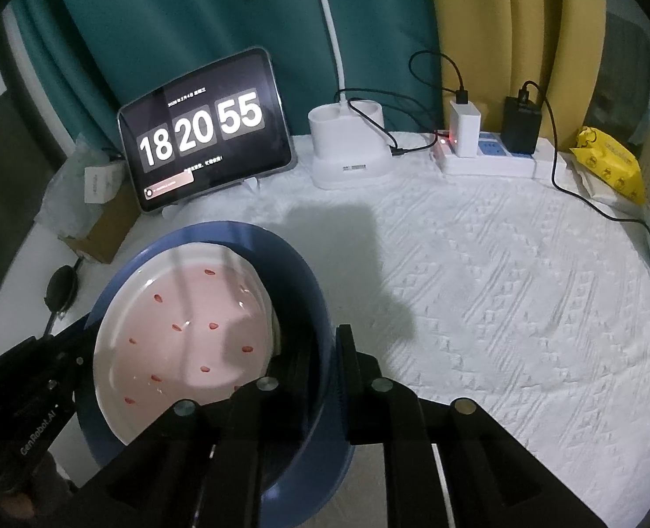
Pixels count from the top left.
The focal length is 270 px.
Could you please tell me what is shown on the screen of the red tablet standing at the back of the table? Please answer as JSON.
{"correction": "The tablet is black, not red", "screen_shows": "a clock in large white digits"}
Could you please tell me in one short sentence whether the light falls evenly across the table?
No, the light is uneven, with soft shadows falling across part of the white cloth.
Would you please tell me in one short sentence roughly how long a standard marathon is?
A standard marathon is about 42.2 kilometres long.
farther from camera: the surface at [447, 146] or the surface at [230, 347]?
The surface at [447, 146] is the more distant one.
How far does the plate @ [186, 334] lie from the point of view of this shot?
Looks like 166 millimeters.
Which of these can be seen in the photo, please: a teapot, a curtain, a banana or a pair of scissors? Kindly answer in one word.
Curtain
